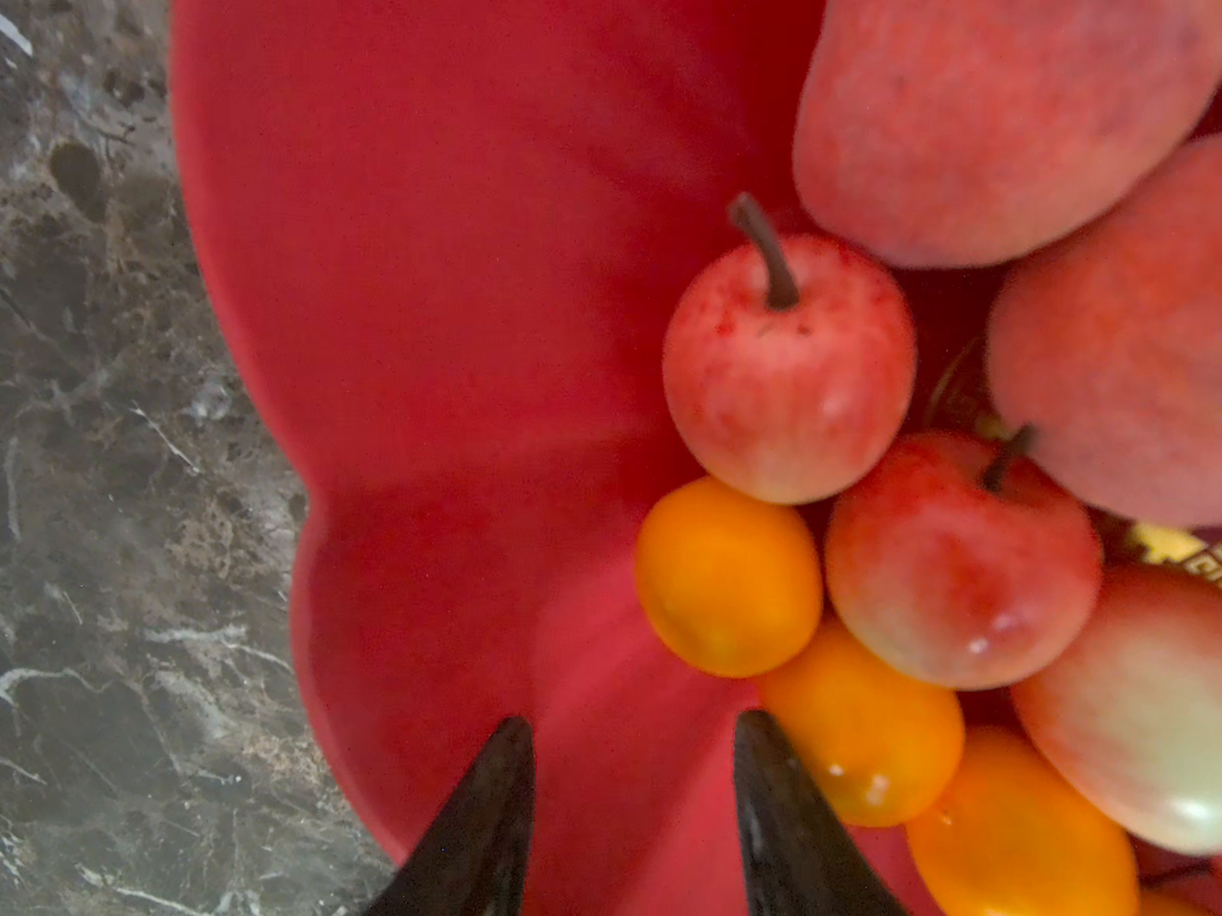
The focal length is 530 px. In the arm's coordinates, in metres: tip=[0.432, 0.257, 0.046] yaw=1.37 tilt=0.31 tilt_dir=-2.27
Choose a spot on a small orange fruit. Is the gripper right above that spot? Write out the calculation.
Small orange fruit: pixel (1015, 848)
Going straight down, the gripper lands at: (645, 718)
Error right in the picture ≈ 0.062 m
Error up in the picture ≈ -0.006 m
Picture right, in the arm's axes = (cos(yaw), sin(yaw)) = (cos(1.37), sin(1.37)) = (0.199, 0.980)
Picture up, in the arm's axes = (-sin(yaw), cos(yaw)) = (-0.980, 0.199)
Move = error right · picture right + error up · picture up = 0.062 · (0.199, 0.980) + (-0.006) · (-0.980, 0.199) = (0.018, 0.060) m
Goal = tip + move = (0.432, 0.257) + (0.018, 0.060) = (0.450, 0.317) m
Distance to move = √(0.018² + 0.060²) = 0.063 m
Lined up (within 0.02 m)? 0.063 ≥ 0.02, so no
